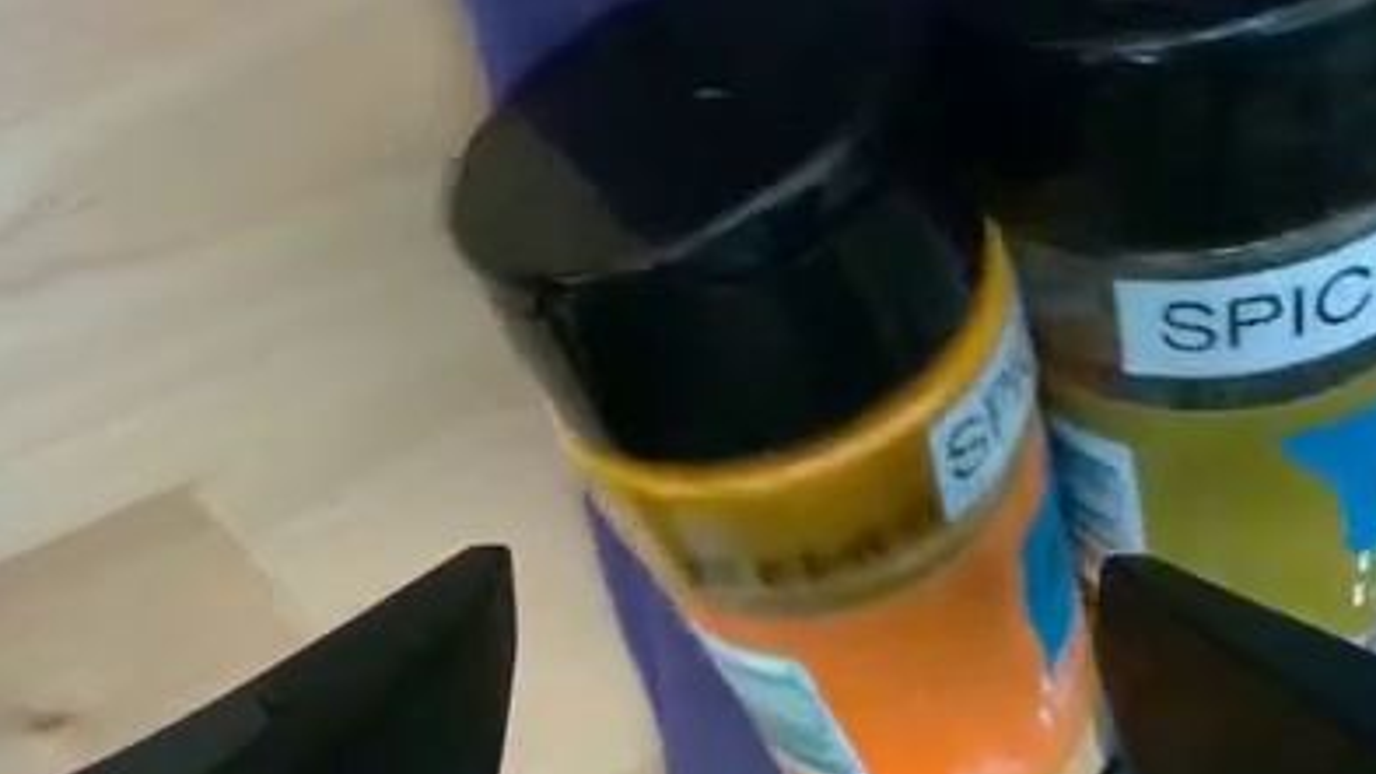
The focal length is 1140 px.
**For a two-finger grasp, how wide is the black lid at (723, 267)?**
3.4 cm wide.

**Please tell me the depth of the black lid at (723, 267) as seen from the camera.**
The camera is 8.4 cm from the black lid at (723, 267).

